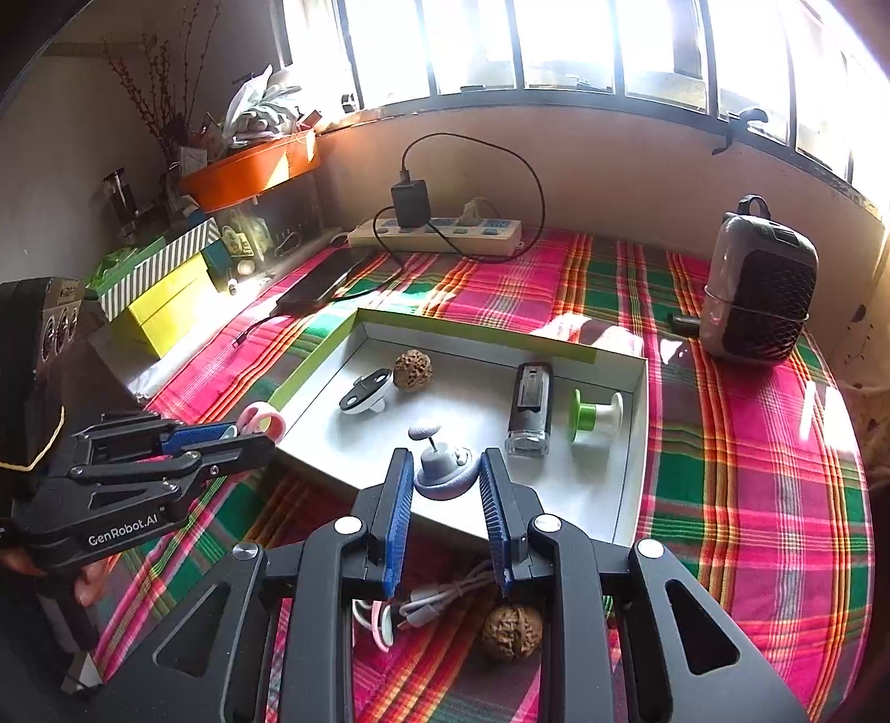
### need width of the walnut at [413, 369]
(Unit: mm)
28 mm

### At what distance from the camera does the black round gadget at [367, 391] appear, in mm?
239 mm

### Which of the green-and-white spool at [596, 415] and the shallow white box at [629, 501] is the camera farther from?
the green-and-white spool

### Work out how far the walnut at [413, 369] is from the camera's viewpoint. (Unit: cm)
24.3 cm

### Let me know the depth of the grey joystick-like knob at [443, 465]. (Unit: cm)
11.3 cm

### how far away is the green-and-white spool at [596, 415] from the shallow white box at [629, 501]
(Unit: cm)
5.7 cm

